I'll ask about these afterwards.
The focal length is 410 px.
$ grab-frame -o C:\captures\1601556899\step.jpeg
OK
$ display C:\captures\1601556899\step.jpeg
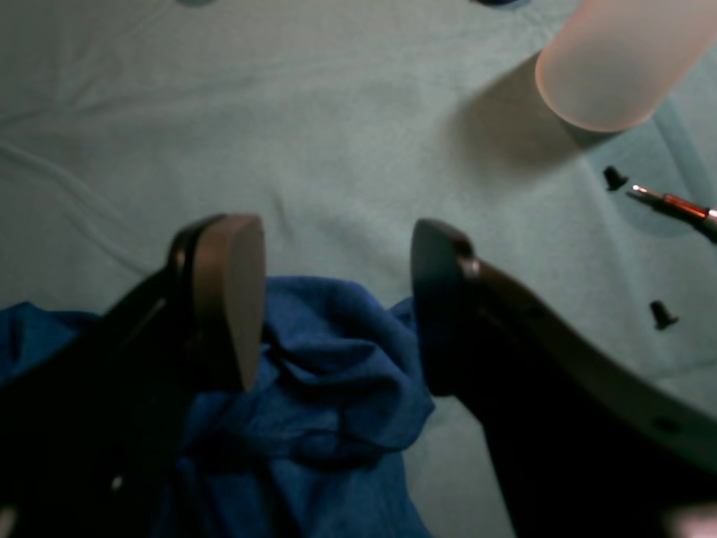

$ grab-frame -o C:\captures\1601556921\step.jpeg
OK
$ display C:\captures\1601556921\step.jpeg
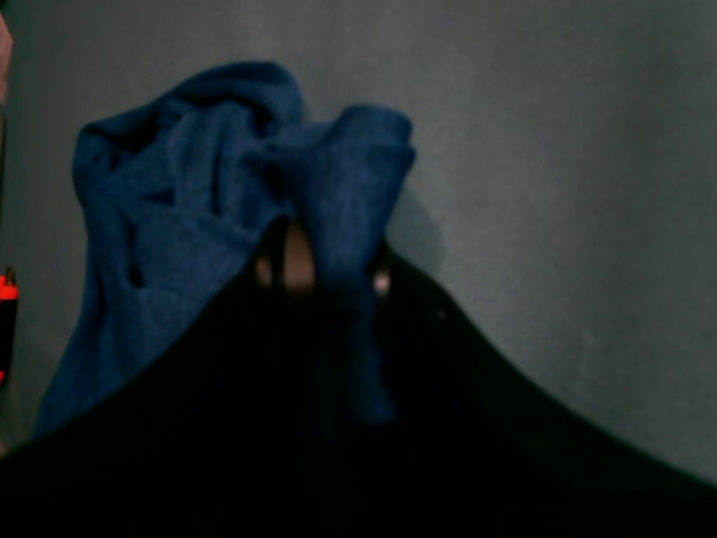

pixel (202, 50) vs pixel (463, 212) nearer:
Pixel (463, 212)
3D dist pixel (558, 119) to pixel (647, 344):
49 millimeters
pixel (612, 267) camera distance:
85 millimeters
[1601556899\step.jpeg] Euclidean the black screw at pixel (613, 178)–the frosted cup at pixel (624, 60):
67 millimeters
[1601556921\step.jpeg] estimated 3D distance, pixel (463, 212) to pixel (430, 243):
11 millimeters
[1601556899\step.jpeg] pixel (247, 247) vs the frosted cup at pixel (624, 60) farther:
The frosted cup at pixel (624, 60)
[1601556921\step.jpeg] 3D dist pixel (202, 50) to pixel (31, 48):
296 millimeters
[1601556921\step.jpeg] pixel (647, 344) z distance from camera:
82 millimeters
